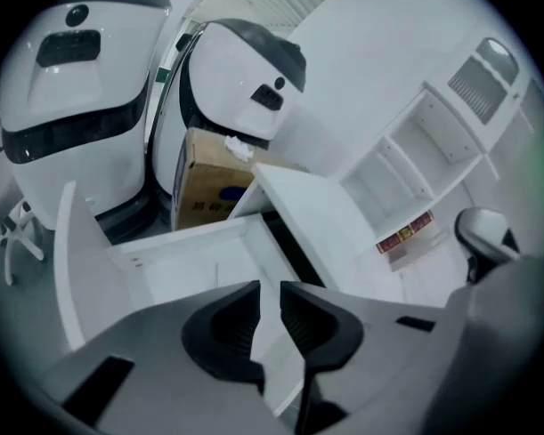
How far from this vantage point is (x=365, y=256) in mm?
290

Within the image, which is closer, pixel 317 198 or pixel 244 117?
pixel 317 198

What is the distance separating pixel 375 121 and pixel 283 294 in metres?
0.835

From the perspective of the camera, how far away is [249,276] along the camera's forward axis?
0.998ft

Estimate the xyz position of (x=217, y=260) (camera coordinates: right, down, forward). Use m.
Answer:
(-0.121, 0.096, 0.282)

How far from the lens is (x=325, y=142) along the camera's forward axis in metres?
0.680

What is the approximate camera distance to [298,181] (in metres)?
0.272

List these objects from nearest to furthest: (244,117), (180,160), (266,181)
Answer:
(266,181)
(180,160)
(244,117)

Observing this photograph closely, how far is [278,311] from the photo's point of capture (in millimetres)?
290

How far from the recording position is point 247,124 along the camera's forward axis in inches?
19.96

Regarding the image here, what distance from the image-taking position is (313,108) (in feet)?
2.198

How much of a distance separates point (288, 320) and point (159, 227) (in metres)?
0.962

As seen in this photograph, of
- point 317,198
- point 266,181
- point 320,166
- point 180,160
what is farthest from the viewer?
point 320,166

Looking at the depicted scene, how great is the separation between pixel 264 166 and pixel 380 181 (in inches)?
24.46

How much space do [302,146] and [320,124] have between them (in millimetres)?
169

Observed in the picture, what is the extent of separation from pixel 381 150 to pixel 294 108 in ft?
2.043

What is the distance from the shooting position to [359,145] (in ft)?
1.872

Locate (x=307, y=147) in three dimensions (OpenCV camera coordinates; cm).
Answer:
(22.0, -43.1, 75.2)

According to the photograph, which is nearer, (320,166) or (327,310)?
(327,310)

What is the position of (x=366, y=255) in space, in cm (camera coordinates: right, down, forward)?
(24.1, 9.9, 29.8)

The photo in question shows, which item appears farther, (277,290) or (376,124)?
(376,124)

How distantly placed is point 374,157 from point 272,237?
605 mm

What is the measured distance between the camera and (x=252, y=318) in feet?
0.294
